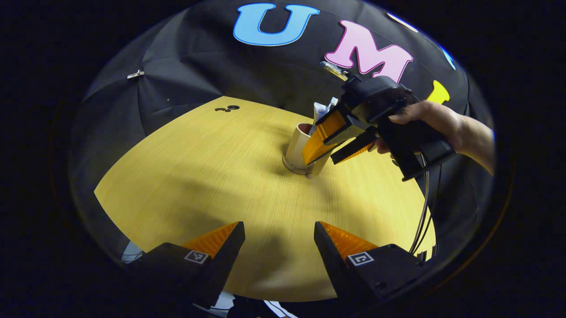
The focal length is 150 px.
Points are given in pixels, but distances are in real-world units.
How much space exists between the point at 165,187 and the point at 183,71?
62.4cm

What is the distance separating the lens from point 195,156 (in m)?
0.303

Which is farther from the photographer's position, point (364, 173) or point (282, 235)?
point (364, 173)

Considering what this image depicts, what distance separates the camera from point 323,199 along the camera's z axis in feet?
1.014

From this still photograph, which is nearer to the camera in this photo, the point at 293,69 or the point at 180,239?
the point at 180,239

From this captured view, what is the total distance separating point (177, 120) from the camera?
39.0cm

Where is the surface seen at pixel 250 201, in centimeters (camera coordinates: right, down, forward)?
(-6.3, 9.3, 25.7)

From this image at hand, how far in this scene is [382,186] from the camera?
1.343 ft

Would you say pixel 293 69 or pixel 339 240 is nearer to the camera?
pixel 339 240

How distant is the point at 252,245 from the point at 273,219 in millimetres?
70

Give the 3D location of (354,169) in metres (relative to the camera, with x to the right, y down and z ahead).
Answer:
(0.246, 0.039, 0.443)

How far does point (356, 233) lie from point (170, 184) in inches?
16.32

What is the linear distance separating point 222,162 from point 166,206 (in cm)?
17.7

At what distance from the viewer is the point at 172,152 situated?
28.5 centimetres

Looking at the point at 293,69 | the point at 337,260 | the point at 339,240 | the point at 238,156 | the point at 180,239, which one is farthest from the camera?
the point at 293,69

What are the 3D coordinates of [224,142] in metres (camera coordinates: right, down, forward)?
(-0.163, -0.052, 0.375)

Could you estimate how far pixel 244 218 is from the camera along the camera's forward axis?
22.6 centimetres

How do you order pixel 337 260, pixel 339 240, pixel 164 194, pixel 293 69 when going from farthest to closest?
pixel 293 69, pixel 164 194, pixel 339 240, pixel 337 260

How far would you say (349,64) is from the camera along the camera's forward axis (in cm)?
40.1

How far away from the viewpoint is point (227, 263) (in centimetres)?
7.5

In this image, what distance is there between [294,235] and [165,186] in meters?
0.279

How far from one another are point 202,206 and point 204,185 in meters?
0.053

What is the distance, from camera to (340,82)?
48.7 centimetres
